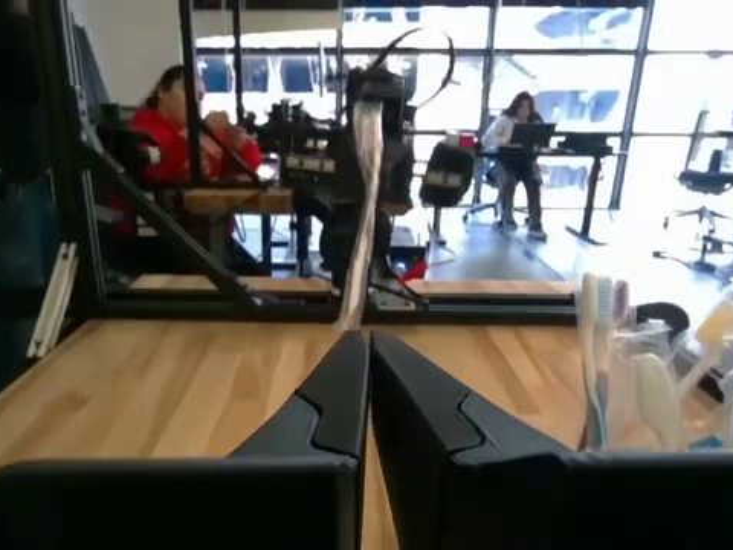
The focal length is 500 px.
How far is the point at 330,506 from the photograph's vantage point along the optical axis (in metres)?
0.034

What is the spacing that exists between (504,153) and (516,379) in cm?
368.0

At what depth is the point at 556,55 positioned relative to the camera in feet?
13.329

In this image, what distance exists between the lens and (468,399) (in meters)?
0.074

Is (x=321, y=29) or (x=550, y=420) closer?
(x=550, y=420)

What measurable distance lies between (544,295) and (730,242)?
11.932 ft

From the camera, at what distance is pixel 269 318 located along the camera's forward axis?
0.662 meters

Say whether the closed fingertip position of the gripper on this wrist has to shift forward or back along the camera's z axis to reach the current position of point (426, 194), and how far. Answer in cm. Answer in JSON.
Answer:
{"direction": "forward", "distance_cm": 34.9}

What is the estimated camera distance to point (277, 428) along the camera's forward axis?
63 millimetres

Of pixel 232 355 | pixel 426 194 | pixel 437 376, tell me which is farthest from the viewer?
pixel 232 355

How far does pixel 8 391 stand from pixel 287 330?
1.022 feet

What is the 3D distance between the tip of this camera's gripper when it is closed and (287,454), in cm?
5.4

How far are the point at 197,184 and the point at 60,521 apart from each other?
1809mm

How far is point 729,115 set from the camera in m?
3.933

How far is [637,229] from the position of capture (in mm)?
4122

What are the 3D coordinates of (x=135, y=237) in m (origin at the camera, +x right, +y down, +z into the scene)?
(-0.856, -0.138, 1.770)

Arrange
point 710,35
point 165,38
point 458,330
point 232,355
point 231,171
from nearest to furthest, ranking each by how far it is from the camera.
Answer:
point 232,355 < point 458,330 < point 231,171 < point 165,38 < point 710,35

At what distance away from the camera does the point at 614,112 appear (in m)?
4.137

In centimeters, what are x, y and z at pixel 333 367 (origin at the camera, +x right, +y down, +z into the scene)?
(-0.6, 1.6, 8.4)

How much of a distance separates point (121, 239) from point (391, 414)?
194.0cm

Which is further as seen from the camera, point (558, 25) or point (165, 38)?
point (558, 25)

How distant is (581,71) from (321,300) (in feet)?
13.722

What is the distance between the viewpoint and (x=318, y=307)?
66.4 centimetres

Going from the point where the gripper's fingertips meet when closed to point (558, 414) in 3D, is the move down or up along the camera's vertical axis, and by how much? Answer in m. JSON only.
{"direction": "down", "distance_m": 0.115}

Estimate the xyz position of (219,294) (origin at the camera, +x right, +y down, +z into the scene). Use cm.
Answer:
(-21.1, 2.7, 69.6)

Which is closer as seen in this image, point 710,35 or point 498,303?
point 498,303

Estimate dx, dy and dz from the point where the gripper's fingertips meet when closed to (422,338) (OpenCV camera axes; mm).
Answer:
(67, 62, 522)
